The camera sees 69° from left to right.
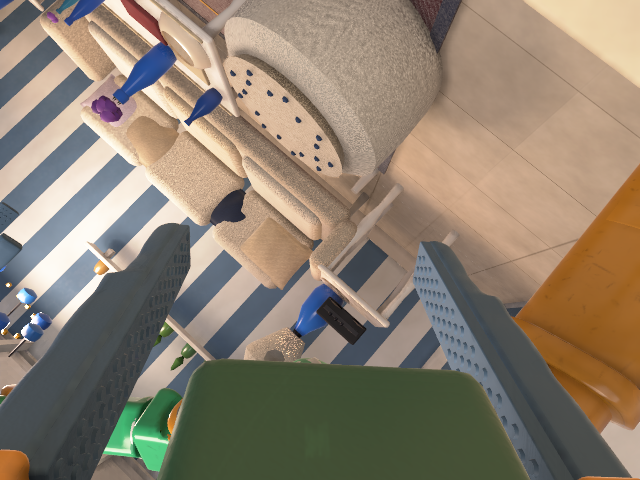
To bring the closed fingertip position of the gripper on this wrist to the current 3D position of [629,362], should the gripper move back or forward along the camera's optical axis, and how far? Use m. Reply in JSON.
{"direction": "forward", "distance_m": 0.284}

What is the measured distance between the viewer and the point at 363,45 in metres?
1.436

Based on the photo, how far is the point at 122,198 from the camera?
410.2cm

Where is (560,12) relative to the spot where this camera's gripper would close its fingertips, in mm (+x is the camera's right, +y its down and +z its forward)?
(119, -112, 53)

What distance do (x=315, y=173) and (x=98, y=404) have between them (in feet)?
13.385

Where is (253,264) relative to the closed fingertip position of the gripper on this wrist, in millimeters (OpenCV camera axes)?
(-474, 172, 3211)

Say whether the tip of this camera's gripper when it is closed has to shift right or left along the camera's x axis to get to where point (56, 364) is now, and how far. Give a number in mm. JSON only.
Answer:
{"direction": "left", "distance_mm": 46}

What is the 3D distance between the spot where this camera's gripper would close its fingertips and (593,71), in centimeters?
135.5

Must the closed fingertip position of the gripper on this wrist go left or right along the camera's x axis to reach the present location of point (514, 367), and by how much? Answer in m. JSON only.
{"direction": "right", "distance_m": 0.048}

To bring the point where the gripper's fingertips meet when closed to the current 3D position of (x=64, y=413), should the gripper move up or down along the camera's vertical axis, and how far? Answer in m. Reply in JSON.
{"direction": "down", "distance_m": 0.025}

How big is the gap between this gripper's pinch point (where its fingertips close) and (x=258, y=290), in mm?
3854

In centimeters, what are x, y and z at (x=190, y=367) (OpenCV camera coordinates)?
(-106.4, 104.7, 385.1)

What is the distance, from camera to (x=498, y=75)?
1494 mm

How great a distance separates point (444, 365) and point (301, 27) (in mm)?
2654

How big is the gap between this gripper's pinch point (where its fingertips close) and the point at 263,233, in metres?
3.233

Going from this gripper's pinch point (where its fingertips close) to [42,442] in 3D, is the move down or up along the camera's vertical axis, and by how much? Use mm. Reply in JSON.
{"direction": "down", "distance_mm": 28}

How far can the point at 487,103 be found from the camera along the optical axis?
1.645 meters

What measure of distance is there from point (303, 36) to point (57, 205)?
137.93 inches

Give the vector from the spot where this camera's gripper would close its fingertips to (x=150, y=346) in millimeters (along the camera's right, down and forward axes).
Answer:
(-38, 22, -48)

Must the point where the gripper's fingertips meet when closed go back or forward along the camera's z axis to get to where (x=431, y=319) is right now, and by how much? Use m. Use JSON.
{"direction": "back", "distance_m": 0.022}
